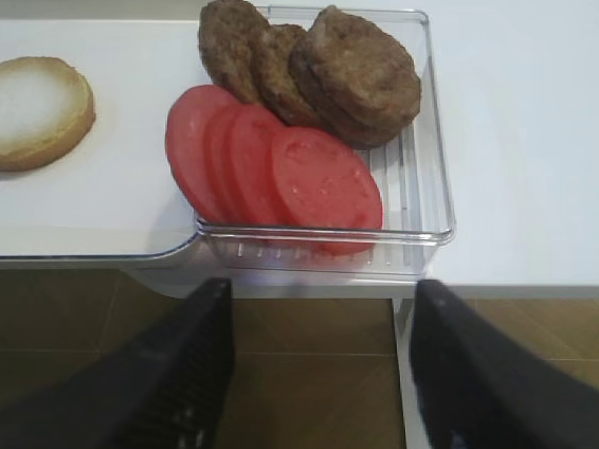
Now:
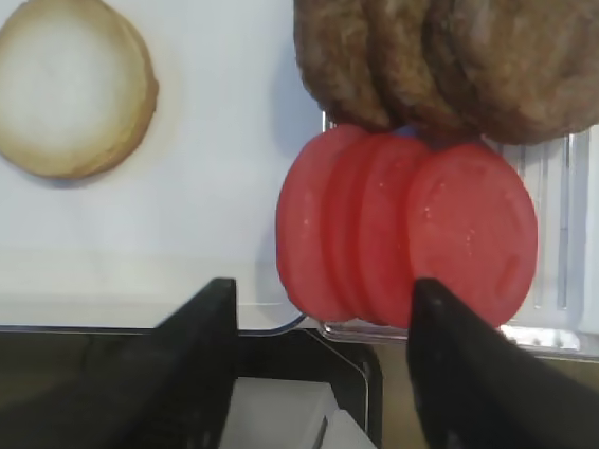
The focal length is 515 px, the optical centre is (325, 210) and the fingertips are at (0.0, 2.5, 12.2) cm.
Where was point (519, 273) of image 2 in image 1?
[367, 224]
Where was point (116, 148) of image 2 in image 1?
[51, 141]
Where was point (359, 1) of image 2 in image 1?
[245, 37]
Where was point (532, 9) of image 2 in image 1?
[357, 51]
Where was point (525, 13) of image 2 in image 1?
[352, 50]
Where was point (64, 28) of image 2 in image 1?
[32, 75]
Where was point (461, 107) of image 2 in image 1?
[315, 103]
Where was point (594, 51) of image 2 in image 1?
[402, 82]
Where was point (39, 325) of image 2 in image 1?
out of view
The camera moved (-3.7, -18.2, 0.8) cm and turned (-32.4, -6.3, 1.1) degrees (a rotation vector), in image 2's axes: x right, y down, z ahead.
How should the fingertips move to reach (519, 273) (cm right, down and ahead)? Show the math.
In image 1: (367, 224)
Lens distortion: small
Without the rotation = (367, 224) rotated by (32.4, 6.3, -1.1) degrees = (435, -102)
Parallax in y = -102 − 273 = -375 px
Pixels from centre = -102 − 210 = -312 px
Depth = (focal length × move down − pixels from centre × move ahead) ÷ parallax = (515 × (-18.2) − (-312) × 0.8) ÷ (-375) = (-9373 − (-249.6)) ÷ (-375) = -9123.4 ÷ (-375) = 24.3 cm
Right of the camera = (x − centre x) × depth ÷ focal length = (519 − 325) × 24.3 ÷ 515 = 9.2 cm
Down from the camera = (y − centre y) × depth ÷ focal length = (273 − 210) × 24.3 ÷ 515 = 3.0 cm
From the fingertips = (right, down, depth) − fingertips = (9.2, 3.0, 24.3) − (0.0, 2.5, 12.2) = (9.2, 0.5, 12.1) cm
Between the fingers? no
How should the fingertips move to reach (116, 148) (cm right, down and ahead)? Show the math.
In image 1: (51, 141)
Lens distortion: small
Without the rotation = (51, 141) rotated by (32.4, 6.3, -1.1) degrees = (53, -199)
Parallax in y = -199 − 148 = -347 px
Pixels from centre = -199 − 210 = -409 px
Depth = (focal length × move down − pixels from centre × move ahead) ÷ parallax = (515 × (-18.2) − (-409) × 0.8) ÷ (-347) = (-9373 − (-327.2)) ÷ (-347) = -9045.8 ÷ (-347) = 26.1 cm
Right of the camera = (x − centre x) × depth ÷ focal length = (116 − 325) × 26.1 ÷ 515 = -10.6 cm
Down from the camera = (y − centre y) × depth ÷ focal length = (148 − 210) × 26.1 ÷ 515 = -3.1 cm
From the fingertips = (right, down, depth) − fingertips = (-10.6, -3.1, 26.1) − (0.0, 2.5, 12.2) = (-10.6, -5.6, 13.9) cm
Between the fingers? no
